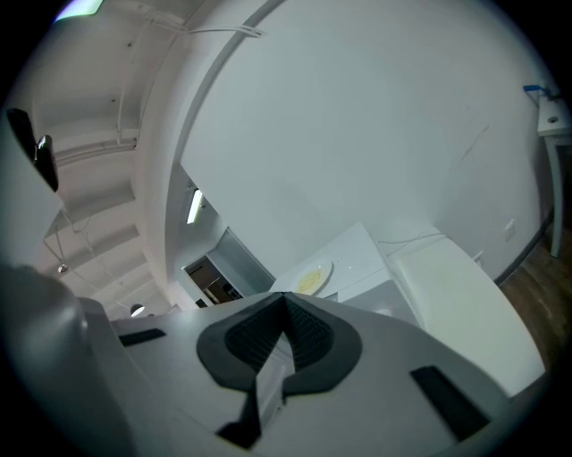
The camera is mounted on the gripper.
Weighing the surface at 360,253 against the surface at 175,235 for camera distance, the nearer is the surface at 360,253.
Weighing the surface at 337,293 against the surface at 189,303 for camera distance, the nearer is the surface at 337,293.
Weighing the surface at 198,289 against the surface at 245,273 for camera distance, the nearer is the surface at 198,289.
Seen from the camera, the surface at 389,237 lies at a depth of 0.5 meters.
